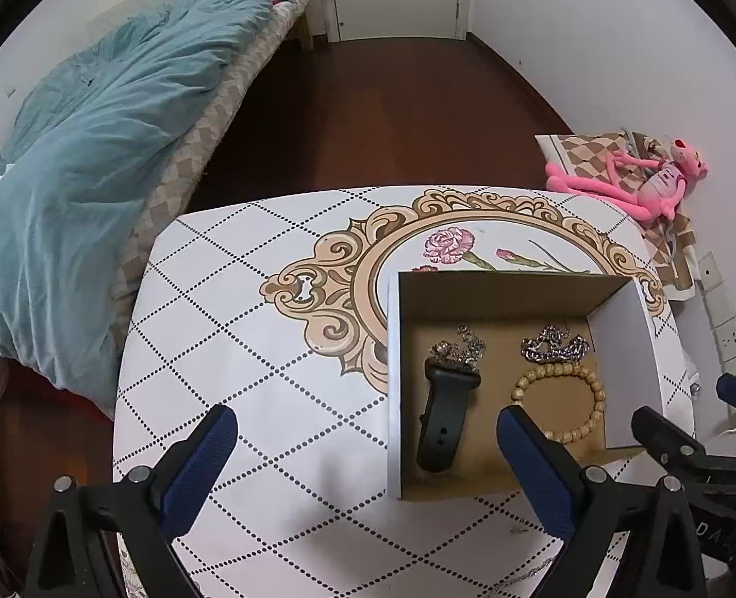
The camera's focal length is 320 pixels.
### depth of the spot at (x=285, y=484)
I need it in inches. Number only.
7.4

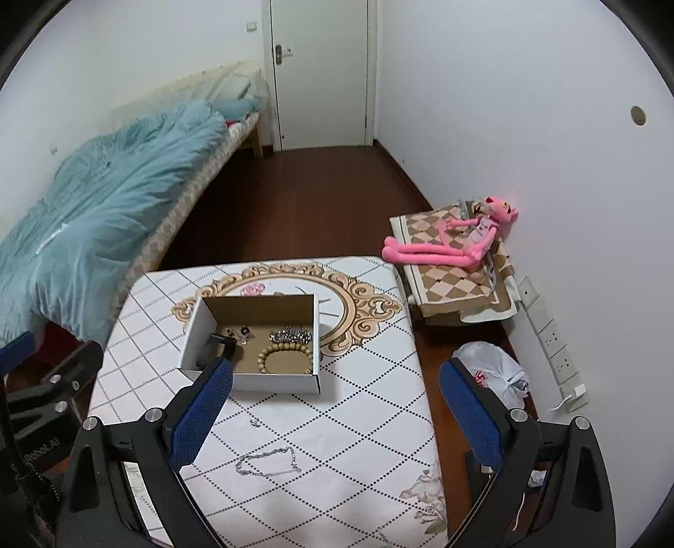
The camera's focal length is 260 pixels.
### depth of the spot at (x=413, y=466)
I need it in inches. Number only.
10.1

